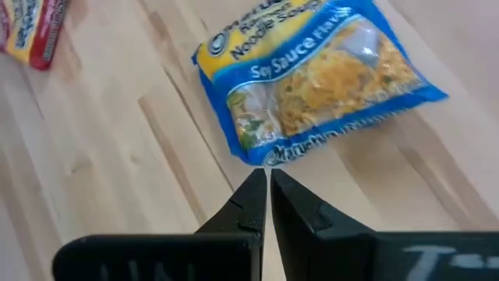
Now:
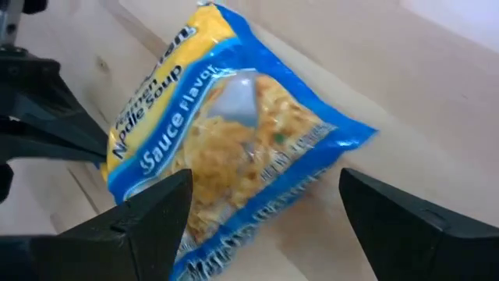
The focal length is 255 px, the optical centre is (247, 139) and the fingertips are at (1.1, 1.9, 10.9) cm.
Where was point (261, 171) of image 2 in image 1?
[365, 97]
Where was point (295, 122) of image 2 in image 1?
[403, 72]
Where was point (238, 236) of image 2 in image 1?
[320, 138]
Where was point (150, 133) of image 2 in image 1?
[280, 45]
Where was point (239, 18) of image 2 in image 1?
out of view
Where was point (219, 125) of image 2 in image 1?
[344, 57]
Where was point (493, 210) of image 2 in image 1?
out of view
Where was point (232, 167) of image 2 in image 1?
[345, 89]
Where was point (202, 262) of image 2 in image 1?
[285, 149]
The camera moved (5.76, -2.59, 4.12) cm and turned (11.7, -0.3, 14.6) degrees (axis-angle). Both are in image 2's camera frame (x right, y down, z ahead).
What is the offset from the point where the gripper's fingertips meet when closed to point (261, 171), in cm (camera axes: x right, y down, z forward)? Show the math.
Same point in image 1: (365, 97)
Lens distortion: small
Corrected for the turn = (365, 97) rotated by (-11.7, 0.3, -14.6) degrees = (356, 121)
Disparity in x = 356 - 261 = 95 px
Pixels from centre = 356 - 247 = 109 px
Depth = (focal length · move right - pixels from centre · move ahead) / disparity = (255 · 5.76 - 109 · 4.12) / 95 = (1468.8 - 449.08) / 95 = 1019.72 / 95 = 10.7 cm
Right of the camera = (x - centre x) · depth / focal length = (261 - 247) · 10.7 / 255 = 0.6 cm
Down from the camera = (y - centre y) · depth / focal length = (171 - 139) · 10.7 / 255 = 1.3 cm
Offset = (right, down, depth) - fingertips = (0.6, 1.3, 10.7) - (1.1, 1.9, 10.9) = (-0.5, -0.6, -0.2) cm
Between the fingers? yes
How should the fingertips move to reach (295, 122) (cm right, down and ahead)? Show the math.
Same point in image 1: (403, 72)
Lens distortion: small
Corrected for the turn = (403, 72) rotated by (-11.7, 0.3, -14.6) degrees = (383, 90)
Disparity in x = 383 - 295 = 88 px
Pixels from centre = 383 - 247 = 136 px
Depth = (focal length · move right - pixels from centre · move ahead) / disparity = (255 · 5.76 - 136 · 4.12) / 88 = (1468.8 - 560.32) / 88 = 908.48 / 88 = 10.3 cm
Right of the camera = (x - centre x) · depth / focal length = (295 - 247) · 10.3 / 255 = 1.9 cm
Down from the camera = (y - centre y) · depth / focal length = (122 - 139) · 10.3 / 255 = -0.7 cm
Offset = (right, down, depth) - fingertips = (1.9, -0.7, 10.3) - (1.1, 1.9, 10.9) = (0.8, -2.6, -0.6) cm
Between the fingers? no
